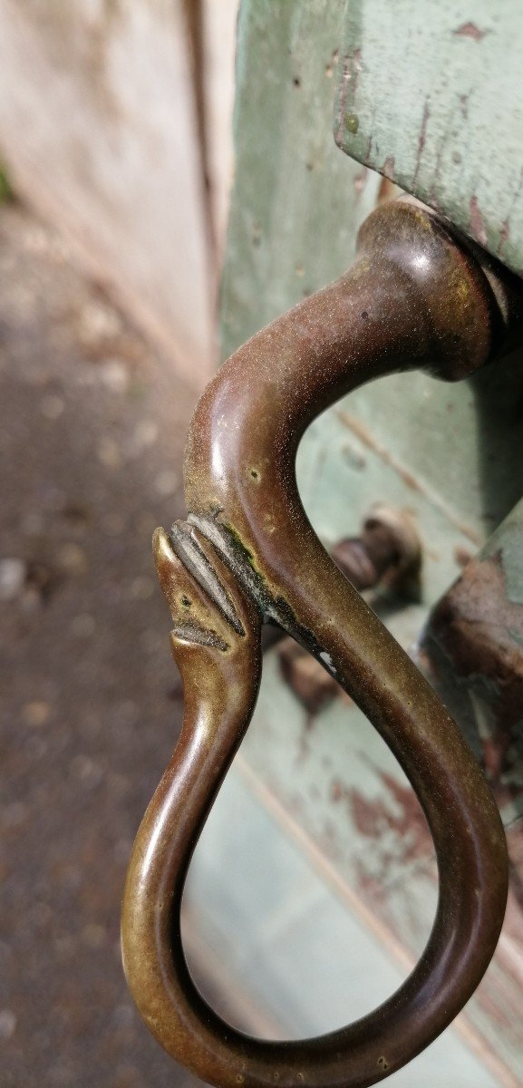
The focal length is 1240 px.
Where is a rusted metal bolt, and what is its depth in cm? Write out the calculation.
Pixel: (382, 551)
Opposite edges: (349, 580), (414, 527)
Apparent size = sqrt((414 - 349)**2 + (580 - 527)**2) = 84 px
Actual size ~ 2.0 cm
Distance from the camera = focal length * actual size / apparent size = 1240 * 2.0 / 84 = 29.5 cm
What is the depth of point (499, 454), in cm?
25.6
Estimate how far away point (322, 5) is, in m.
0.25
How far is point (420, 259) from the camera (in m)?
0.22
